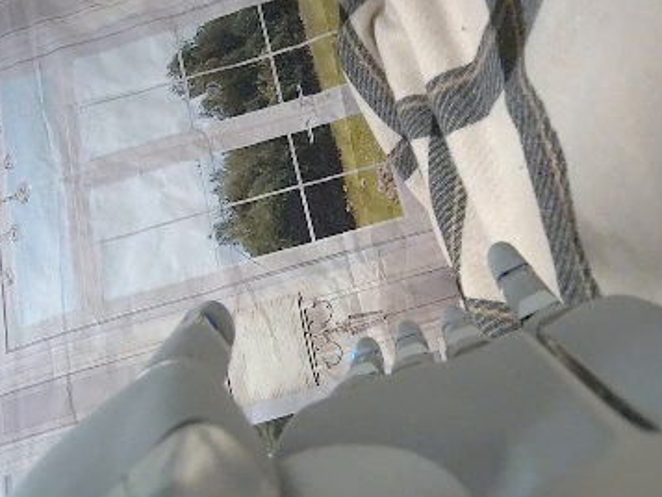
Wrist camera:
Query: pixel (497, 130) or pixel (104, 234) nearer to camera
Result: pixel (497, 130)
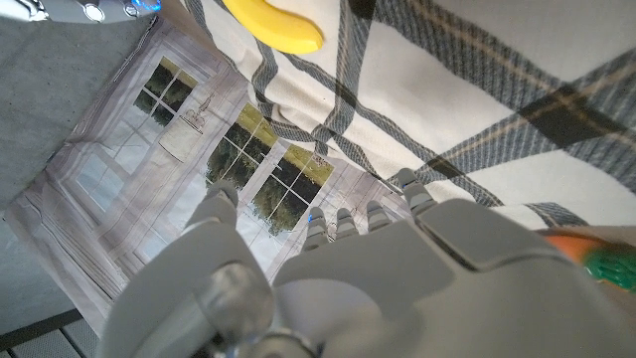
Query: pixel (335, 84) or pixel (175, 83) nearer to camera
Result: pixel (335, 84)
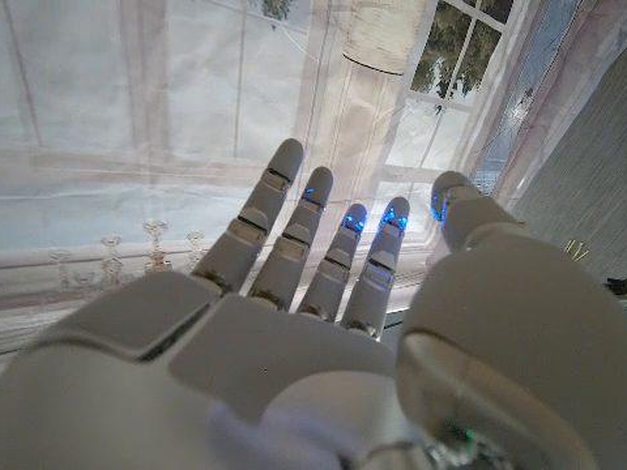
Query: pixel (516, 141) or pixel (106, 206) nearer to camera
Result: pixel (106, 206)
